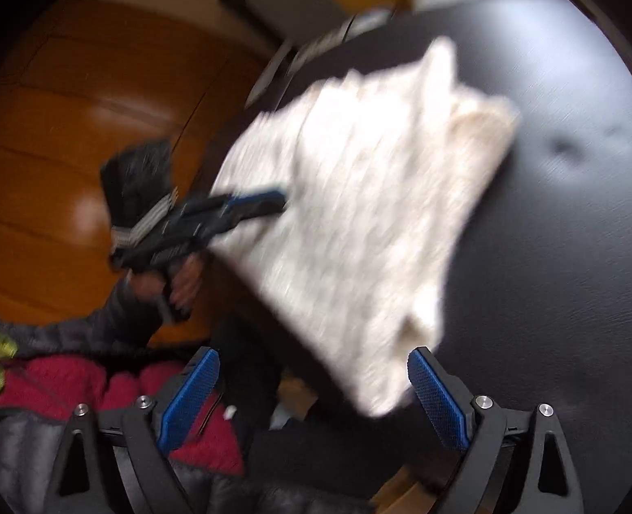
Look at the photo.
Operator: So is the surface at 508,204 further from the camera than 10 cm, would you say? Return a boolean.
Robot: true
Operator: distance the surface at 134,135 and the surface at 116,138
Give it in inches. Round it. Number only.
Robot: 4
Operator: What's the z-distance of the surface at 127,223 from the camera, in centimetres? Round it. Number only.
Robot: 15
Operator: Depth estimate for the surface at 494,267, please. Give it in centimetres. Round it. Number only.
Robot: 13
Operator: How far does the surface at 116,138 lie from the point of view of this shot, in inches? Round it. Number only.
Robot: 35
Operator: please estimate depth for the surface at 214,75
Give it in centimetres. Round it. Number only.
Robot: 113
